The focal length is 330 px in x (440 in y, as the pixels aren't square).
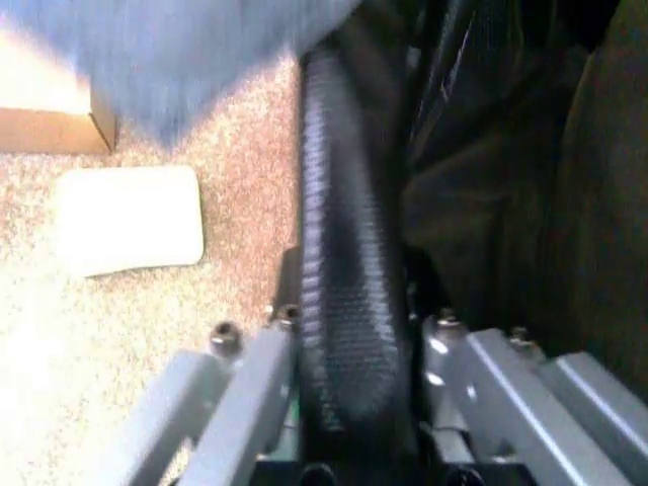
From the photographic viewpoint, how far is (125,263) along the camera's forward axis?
28.9 cm

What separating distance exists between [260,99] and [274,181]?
2.95 inches

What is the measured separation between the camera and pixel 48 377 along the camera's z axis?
26.3cm

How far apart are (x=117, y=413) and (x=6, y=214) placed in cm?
16.0

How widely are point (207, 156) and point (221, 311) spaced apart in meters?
0.122

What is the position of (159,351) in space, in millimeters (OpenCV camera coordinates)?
(-146, 70, 288)

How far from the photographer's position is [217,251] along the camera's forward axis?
324 mm

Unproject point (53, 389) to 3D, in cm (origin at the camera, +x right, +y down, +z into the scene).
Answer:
(-22.0, 8.6, 26.2)

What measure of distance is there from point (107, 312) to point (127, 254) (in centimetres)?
4.1

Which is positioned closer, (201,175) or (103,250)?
(103,250)

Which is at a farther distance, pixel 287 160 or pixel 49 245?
pixel 287 160

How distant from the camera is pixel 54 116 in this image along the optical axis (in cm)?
26.1

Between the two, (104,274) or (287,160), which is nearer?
(104,274)

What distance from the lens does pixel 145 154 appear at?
1.053 ft

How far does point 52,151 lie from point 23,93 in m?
0.050

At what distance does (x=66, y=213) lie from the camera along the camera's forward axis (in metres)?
0.283

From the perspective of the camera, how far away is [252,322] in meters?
0.317

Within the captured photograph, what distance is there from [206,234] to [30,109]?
0.495 feet

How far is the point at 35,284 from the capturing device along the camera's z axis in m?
0.272

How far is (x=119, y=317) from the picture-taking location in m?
0.286

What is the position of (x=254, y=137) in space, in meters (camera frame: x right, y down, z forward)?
(-0.076, -0.090, 0.359)
